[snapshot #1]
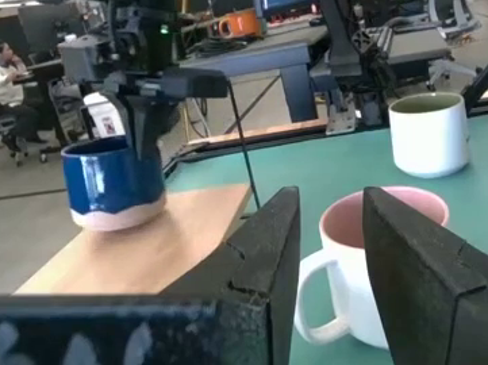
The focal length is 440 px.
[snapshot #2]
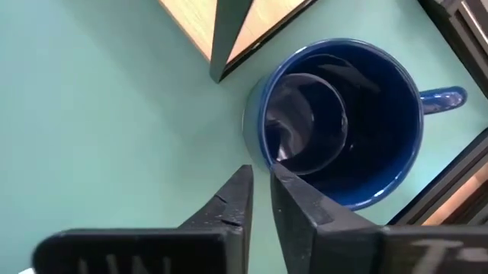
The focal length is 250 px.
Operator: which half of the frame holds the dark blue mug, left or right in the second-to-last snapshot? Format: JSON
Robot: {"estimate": "left"}
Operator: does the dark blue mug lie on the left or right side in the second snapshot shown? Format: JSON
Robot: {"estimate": "right"}
